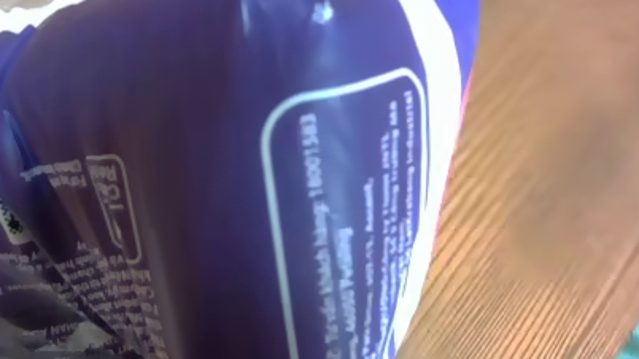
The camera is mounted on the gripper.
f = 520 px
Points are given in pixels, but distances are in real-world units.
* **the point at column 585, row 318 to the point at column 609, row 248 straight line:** 6.2 cm
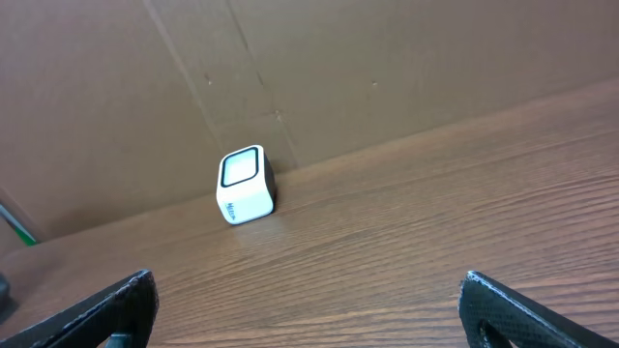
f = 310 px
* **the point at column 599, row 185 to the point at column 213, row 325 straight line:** 45.3 cm
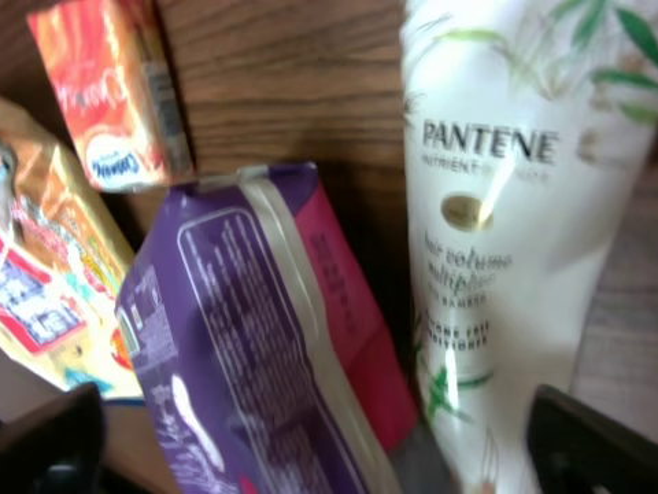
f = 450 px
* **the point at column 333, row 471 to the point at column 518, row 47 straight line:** 10.7 cm
